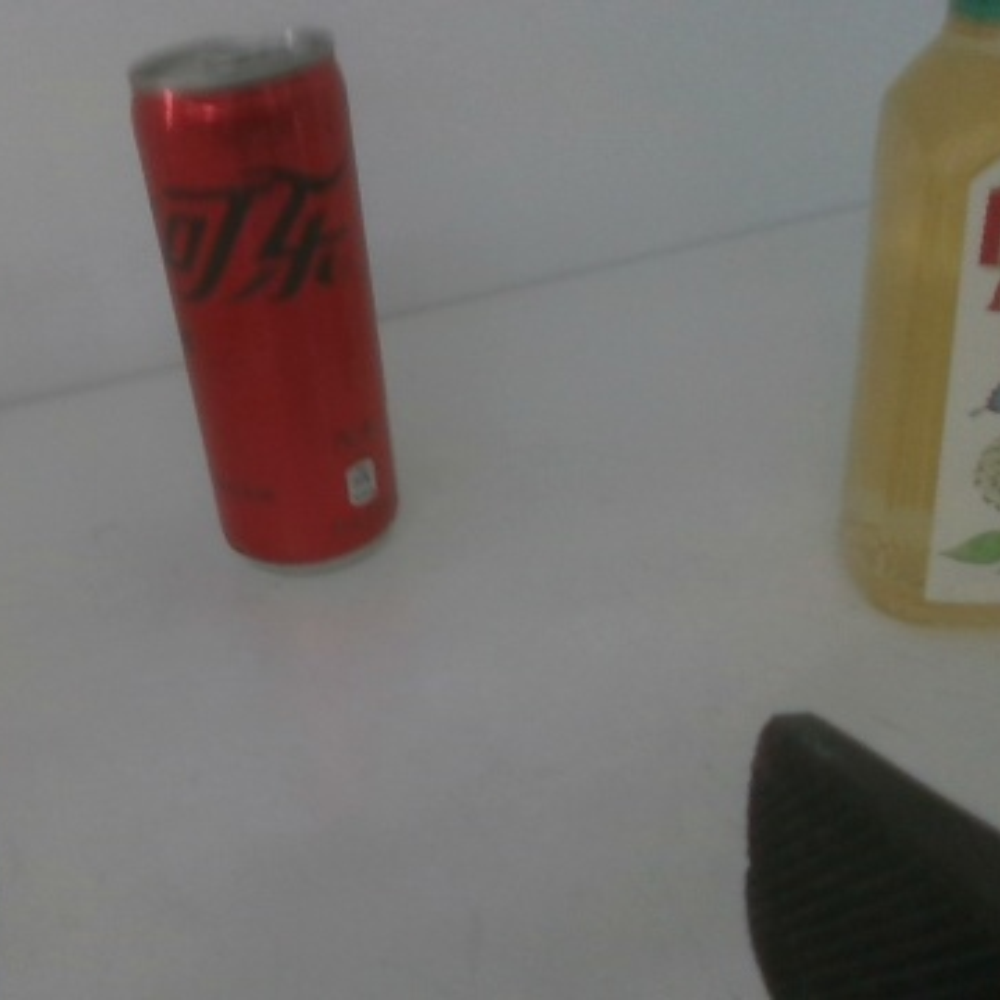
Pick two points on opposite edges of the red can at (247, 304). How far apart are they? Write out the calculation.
Actual span ≈ 5.1 cm
Edge pixels: (177, 314), (369, 288)
Apparent span = sqrt((369 - 177)^2 + (314 - 288)^2) = 194 px
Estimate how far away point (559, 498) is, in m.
0.40
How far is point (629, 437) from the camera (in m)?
0.42
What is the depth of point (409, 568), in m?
0.38
